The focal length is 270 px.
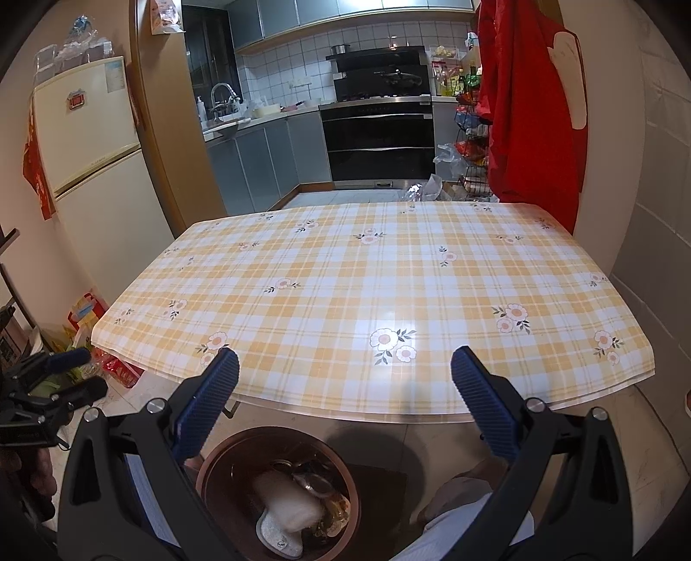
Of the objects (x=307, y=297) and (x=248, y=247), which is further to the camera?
(x=248, y=247)

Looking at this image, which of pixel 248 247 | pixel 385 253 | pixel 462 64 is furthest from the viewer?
pixel 462 64

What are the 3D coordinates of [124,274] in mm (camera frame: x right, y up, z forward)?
(-939, 8, 834)

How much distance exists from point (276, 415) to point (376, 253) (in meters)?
0.623

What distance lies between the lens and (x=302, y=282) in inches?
18.96

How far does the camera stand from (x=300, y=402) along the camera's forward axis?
0.294m

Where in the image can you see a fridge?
[86,129]

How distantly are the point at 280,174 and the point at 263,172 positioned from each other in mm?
239

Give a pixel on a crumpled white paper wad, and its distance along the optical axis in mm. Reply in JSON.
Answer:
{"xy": [289, 500], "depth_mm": 308}

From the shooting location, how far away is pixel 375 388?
29.7 centimetres

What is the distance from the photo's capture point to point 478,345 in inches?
12.49

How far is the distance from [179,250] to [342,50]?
2.319 m

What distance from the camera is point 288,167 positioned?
2.110m

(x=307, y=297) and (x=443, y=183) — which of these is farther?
(x=443, y=183)

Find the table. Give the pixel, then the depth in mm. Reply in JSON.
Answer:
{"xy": [367, 280], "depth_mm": 461}

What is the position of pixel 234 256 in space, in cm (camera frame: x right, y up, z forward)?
(-27.2, 5.0, 60.7)

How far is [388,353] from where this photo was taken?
1.098 ft

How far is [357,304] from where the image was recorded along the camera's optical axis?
0.418 m

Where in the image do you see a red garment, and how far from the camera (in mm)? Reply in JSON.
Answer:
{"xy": [531, 108], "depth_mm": 454}

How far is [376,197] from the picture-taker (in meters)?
2.050

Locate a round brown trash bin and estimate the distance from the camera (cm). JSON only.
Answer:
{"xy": [209, 474], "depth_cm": 30.1}

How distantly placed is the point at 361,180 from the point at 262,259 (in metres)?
1.832
